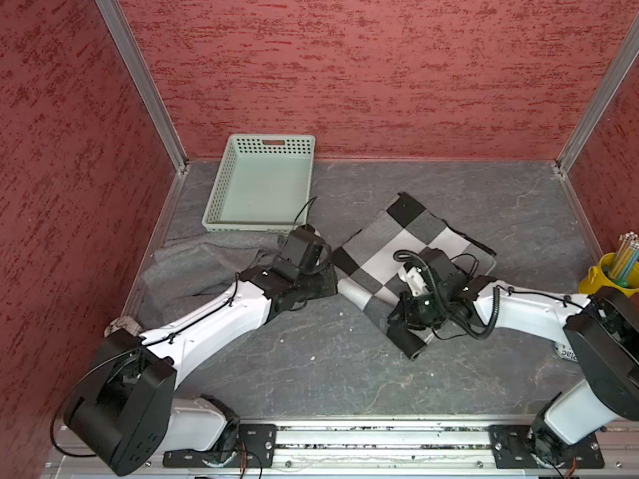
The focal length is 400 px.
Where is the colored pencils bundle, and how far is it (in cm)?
(630, 246), 84.8 cm
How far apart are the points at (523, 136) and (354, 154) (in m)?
0.508
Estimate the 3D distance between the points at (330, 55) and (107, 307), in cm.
78.9
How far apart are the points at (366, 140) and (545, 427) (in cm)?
82.5
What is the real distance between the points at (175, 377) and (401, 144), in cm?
92.6
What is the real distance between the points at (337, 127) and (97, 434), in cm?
89.7
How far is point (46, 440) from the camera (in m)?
0.739
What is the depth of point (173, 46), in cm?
97.3
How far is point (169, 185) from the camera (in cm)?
122.6
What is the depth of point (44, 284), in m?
0.725
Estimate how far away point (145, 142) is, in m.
1.085
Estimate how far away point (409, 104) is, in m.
1.099
